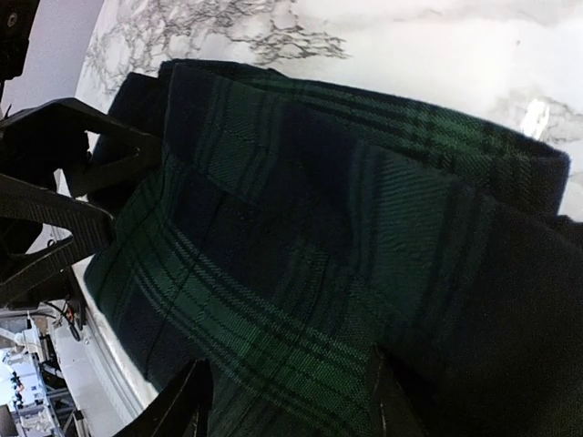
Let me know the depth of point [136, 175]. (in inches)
6.9 in
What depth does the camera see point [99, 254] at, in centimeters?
17.2 cm
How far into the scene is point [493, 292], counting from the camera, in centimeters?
7.4 cm
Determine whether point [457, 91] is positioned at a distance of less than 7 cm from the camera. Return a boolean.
False
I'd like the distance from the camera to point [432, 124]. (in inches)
3.6 in
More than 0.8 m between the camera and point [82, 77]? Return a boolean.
False
